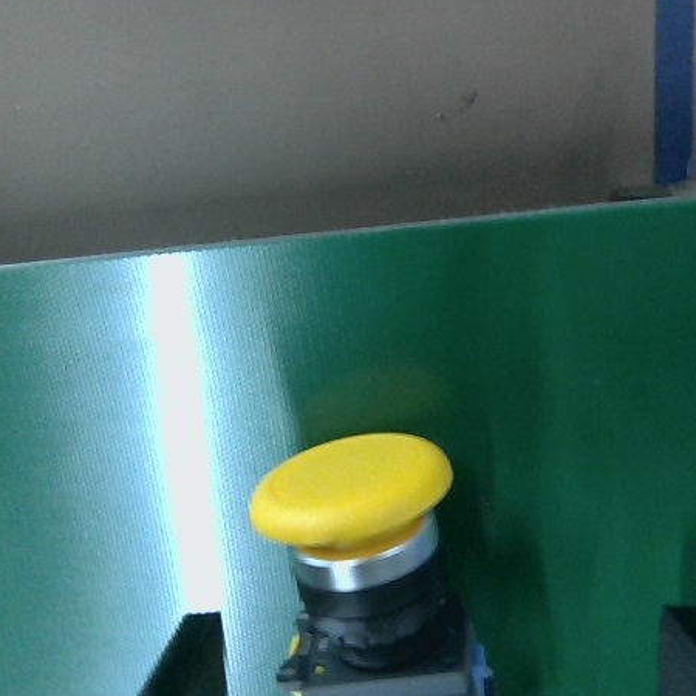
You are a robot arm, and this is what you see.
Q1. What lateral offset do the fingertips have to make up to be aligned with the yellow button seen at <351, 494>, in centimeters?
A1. Probably 2 cm to the left.

